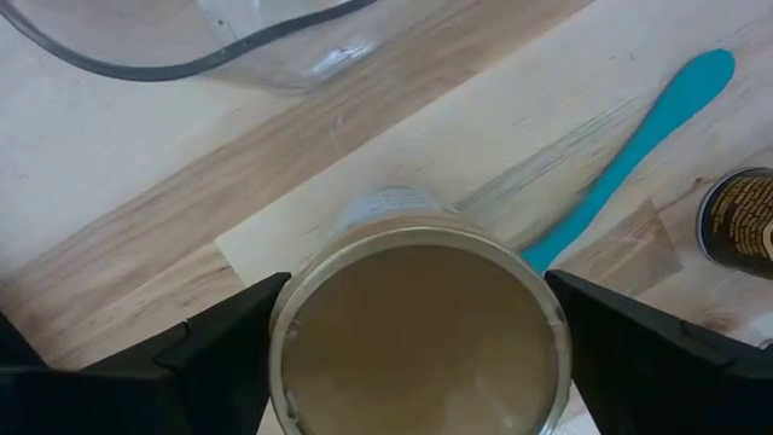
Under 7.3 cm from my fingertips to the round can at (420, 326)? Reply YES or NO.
YES
